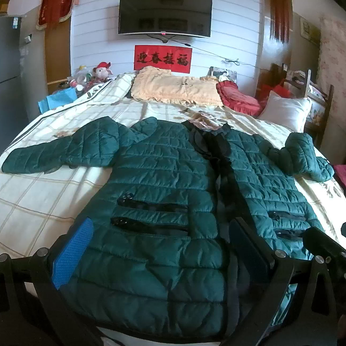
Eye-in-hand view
measured depth of the spot at pixel <280, 147>: 555 mm.
measured depth of the dark green quilted jacket near <157, 181>: 294 mm.
measured depth of the bed near <29, 191>: 262 mm.
measured depth of the spot at pixel <289, 204>: 275 mm.
measured depth of the spot at pixel <240, 209>: 254 mm.
measured depth of the spot at pixel <228, 67>: 1163 mm.
the spot at pixel <157, 141> compared to the spot at pixel <85, 284>, nearer: The spot at pixel <85, 284>.
